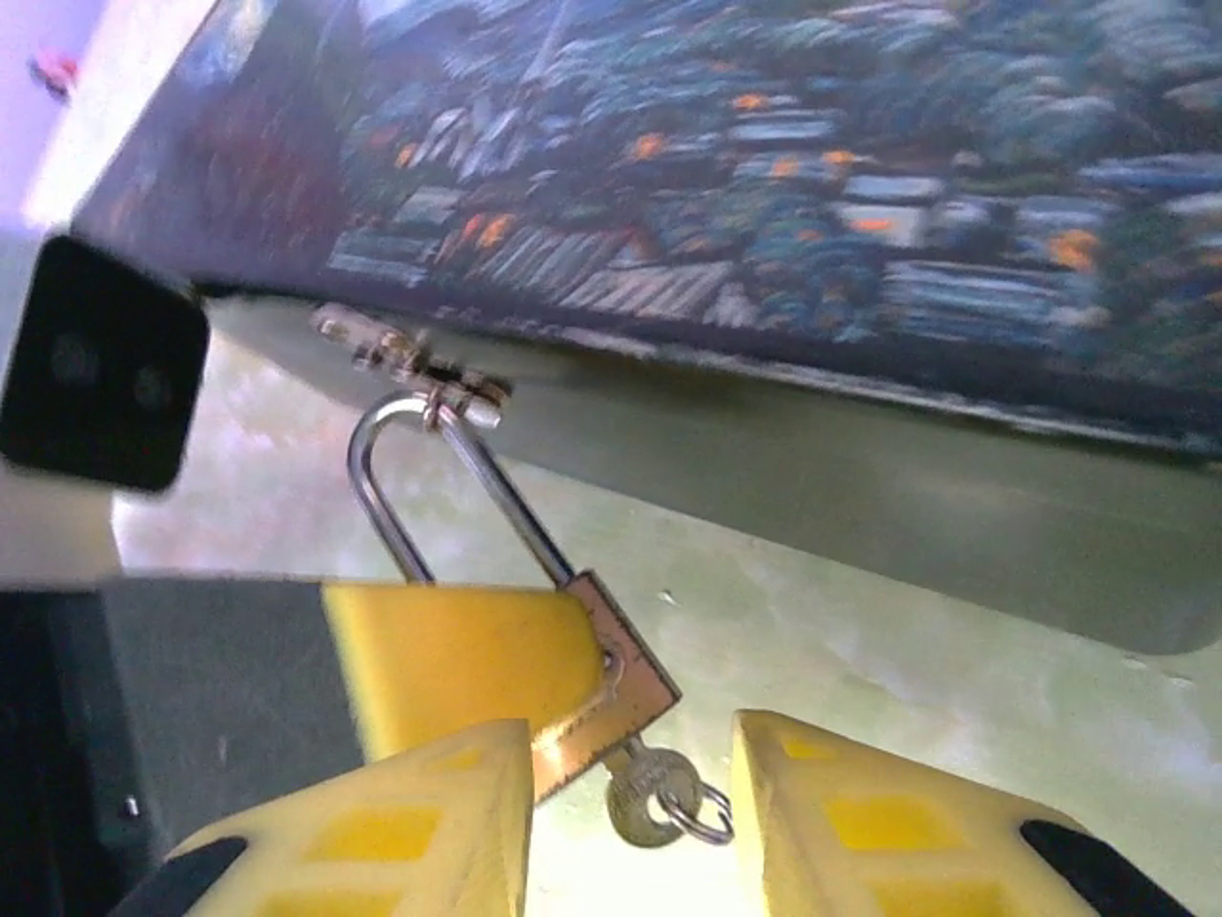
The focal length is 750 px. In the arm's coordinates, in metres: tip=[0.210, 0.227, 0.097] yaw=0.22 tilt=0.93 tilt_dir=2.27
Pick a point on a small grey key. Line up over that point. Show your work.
Small grey key: at (646, 772)
Where the gripper would land: (838, 741)
Error right in the image ≈ -0.012 m
Error up in the image ≈ -0.003 m
Image right, in the arm's axes = (cos(yaw), sin(yaw)) = (cos(0.22), sin(0.22)) = (0.976, 0.218)
Image up, in the arm's axes = (-sin(yaw), cos(yaw)) = (-0.218, 0.976)
Move = error right * image right + error up * image up = -0.012 * (0.976, 0.218) + (-0.003) * (-0.218, 0.976) = (-0.011, -0.006) m
Goal = tip + move = (0.210, 0.227) + (-0.011, -0.006) = (0.199, 0.221) m
Length of the move = sqrt((-0.011)^2 + (-0.006)^2) = 0.013 m
Lined up already (within 0.02 m)? 0.013 < 0.02, so yes
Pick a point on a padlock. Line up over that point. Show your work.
Padlock: at (625, 688)
Where the gripper would land: (838, 741)
Error right in the image ≈ -0.011 m
Error up in the image ≈ 0.010 m
Image right, in the arm's axes = (cos(yaw), sin(yaw)) = (cos(0.22), sin(0.22)) = (0.976, 0.218)
Image up, in the arm's axes = (-sin(yaw), cos(yaw)) = (-0.218, 0.976)
Move = error right * image right + error up * image up = -0.011 * (0.976, 0.218) + 0.010 * (-0.218, 0.976) = (-0.013, 0.007) m
Goal = tip + move = (0.210, 0.227) + (-0.013, 0.007) = (0.197, 0.234) m
Length of the move = sqrt((-0.013)^2 + 0.007^2) = 0.015 m
Lined up already (within 0.02 m)? 0.015 < 0.02, so yes
